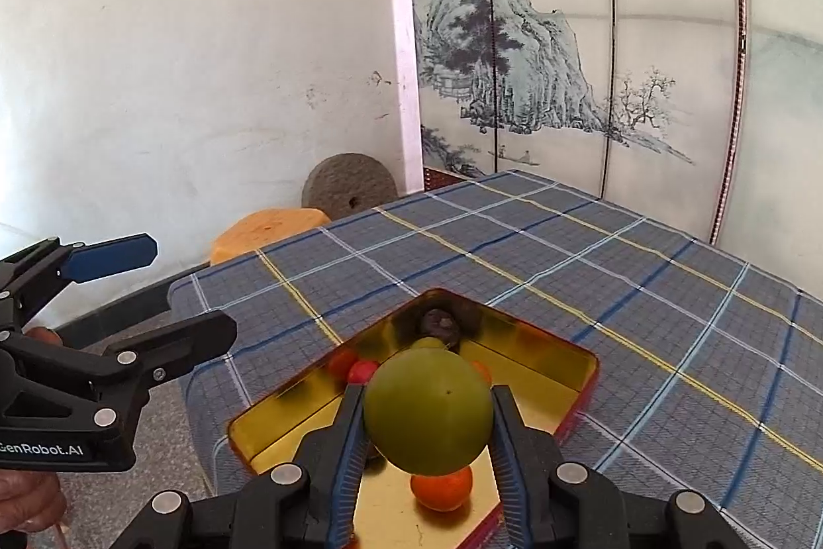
The large green fruit near (428,414), as compared with the tray near (567,371), is found further to the left in the image.
Judged by distance to the camera, the tray near (567,371) versus the large green fruit near (428,414) is farther.
